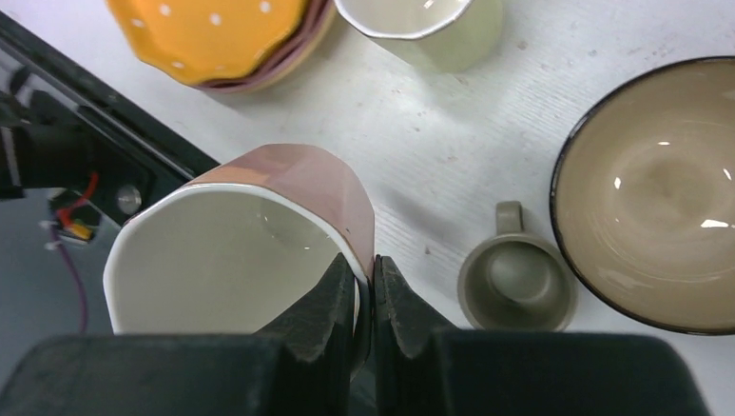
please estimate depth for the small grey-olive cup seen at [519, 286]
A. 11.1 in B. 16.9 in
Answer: A.
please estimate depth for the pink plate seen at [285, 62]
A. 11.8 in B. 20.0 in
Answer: A.
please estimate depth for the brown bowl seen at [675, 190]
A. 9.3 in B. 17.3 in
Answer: A.
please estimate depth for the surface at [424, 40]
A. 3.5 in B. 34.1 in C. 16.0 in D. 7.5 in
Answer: D.
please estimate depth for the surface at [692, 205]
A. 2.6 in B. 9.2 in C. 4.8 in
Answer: B.
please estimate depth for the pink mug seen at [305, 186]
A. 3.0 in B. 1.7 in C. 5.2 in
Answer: C.
